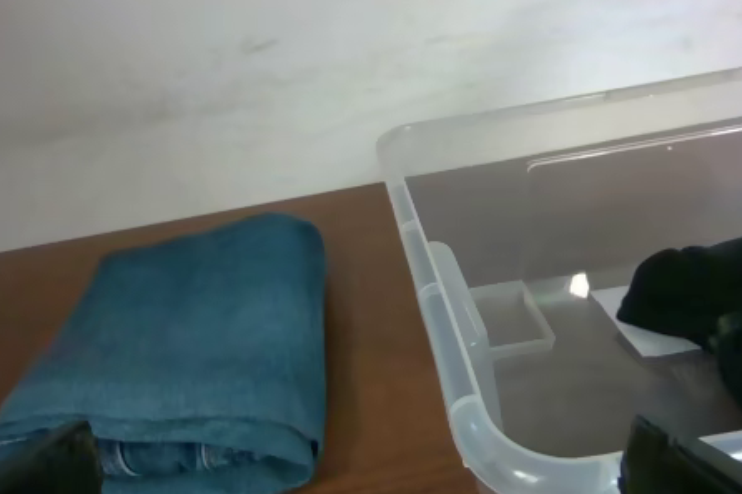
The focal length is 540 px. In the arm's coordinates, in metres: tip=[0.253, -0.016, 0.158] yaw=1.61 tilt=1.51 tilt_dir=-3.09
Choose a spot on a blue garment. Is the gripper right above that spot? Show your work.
Blue garment: pixel (182, 363)
Spot straight below the gripper: below the picture
Error right in the picture ≈ -0.126 m
Error up in the picture ≈ 0.178 m
Picture right, in the arm's axes = (cos(yaw), sin(yaw)) = (cos(1.61), sin(1.61)) = (-0.039, 0.999)
Picture up, in the arm's axes = (-sin(yaw), cos(yaw)) = (-0.999, -0.039)
Move = error right * picture right + error up * picture up = -0.126 * (-0.039, 0.999) + 0.178 * (-0.999, -0.039) = (-0.173, -0.133) m
New position = tip + move = (0.253, -0.016) + (-0.173, -0.133) = (0.080, -0.149) m
Distance to move = sqrt((-0.173)^2 + (-0.133)^2) = 0.218 m
Lined up (within 0.02 m)? 0.218 >= 0.02, so no
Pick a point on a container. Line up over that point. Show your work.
Container: pixel (548, 190)
Spot straight below the gripper: below the picture
Error right in the picture ≈ 0.115 m
Error up in the picture ≈ 0.282 m
Picture right, in the arm's axes = (cos(yaw), sin(yaw)) = (cos(1.61), sin(1.61)) = (-0.039, 0.999)
Picture up, in the arm's axes = (-sin(yaw), cos(yaw)) = (-0.999, -0.039)
Move = error right * picture right + error up * picture up = 0.115 * (-0.039, 0.999) + 0.282 * (-0.999, -0.039) = (-0.286, 0.104) m
New position = tip + move = (0.253, -0.016) + (-0.286, 0.104) = (-0.033, 0.088) m
Distance to move = sqrt((-0.286)^2 + 0.104^2) = 0.304 m
Lined up already (within 0.02 m)? 0.304 >= 0.02, so no
